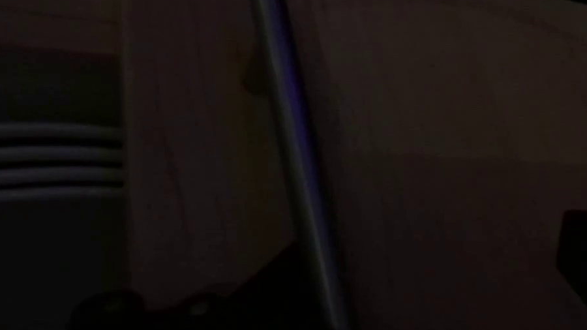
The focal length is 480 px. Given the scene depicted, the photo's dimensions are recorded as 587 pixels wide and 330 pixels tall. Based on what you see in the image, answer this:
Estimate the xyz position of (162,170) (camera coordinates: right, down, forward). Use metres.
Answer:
(-0.043, 0.002, 0.163)

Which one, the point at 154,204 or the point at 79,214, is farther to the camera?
the point at 79,214

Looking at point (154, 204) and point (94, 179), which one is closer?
point (154, 204)

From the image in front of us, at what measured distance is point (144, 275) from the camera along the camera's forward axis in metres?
0.15

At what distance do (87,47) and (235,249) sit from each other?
0.300 ft

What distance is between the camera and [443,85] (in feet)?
0.76

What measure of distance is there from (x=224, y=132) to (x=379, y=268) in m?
0.08

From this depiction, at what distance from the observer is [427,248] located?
185 mm

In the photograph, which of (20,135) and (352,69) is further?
(352,69)

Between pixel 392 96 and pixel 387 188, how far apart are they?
4.8 cm

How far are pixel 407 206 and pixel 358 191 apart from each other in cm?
2.2

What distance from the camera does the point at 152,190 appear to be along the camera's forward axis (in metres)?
0.16

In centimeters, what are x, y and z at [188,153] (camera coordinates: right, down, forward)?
(-3.6, -0.4, 16.9)

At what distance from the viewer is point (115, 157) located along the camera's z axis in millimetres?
193

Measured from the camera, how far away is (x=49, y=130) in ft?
0.61

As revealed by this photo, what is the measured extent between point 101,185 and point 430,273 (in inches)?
5.14

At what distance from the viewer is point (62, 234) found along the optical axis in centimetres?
20.4

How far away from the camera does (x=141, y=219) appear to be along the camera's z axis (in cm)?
15.4

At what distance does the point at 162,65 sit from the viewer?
0.18m

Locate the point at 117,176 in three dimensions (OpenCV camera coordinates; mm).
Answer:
(-67, 5, 192)
